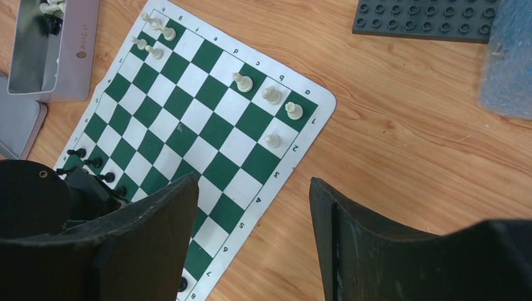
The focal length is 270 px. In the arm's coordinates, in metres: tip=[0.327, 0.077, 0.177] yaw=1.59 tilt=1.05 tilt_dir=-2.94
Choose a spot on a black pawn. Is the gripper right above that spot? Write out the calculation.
Black pawn: pixel (80, 153)
Going straight down, the gripper lands at: (303, 184)
Offset right in the picture ~ -0.346 m
Offset up in the picture ~ 0.052 m
Picture right, in the arm's axes = (cos(yaw), sin(yaw)) = (cos(1.59), sin(1.59)) = (-0.019, 1.000)
Picture up, in the arm's axes = (-sin(yaw), cos(yaw)) = (-1.000, -0.019)
Move = offset right * picture right + offset up * picture up = -0.346 * (-0.019, 1.000) + 0.052 * (-1.000, -0.019) = (-0.045, -0.347) m
New position = tip + move = (0.327, 0.077) + (-0.045, -0.347) = (0.282, -0.270) m
Length of the move = sqrt((-0.045)**2 + (-0.347)**2) = 0.350 m
Lined up (within 0.02 m)? 0.350 >= 0.02, so no
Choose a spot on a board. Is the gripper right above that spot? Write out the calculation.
Board: pixel (170, 123)
Going straight down, the gripper lands at: (303, 184)
Offset right in the picture ~ -0.180 m
Offset up in the picture ~ 0.084 m
Picture right, in the arm's axes = (cos(yaw), sin(yaw)) = (cos(1.59), sin(1.59)) = (-0.019, 1.000)
Picture up, in the arm's axes = (-sin(yaw), cos(yaw)) = (-1.000, -0.019)
Move = offset right * picture right + offset up * picture up = -0.180 * (-0.019, 1.000) + 0.084 * (-1.000, -0.019) = (-0.081, -0.182) m
New position = tip + move = (0.327, 0.077) + (-0.081, -0.182) = (0.246, -0.105) m
Length of the move = sqrt((-0.081)**2 + (-0.182)**2) = 0.199 m
Lined up (within 0.02 m)? 0.199 >= 0.02, so no
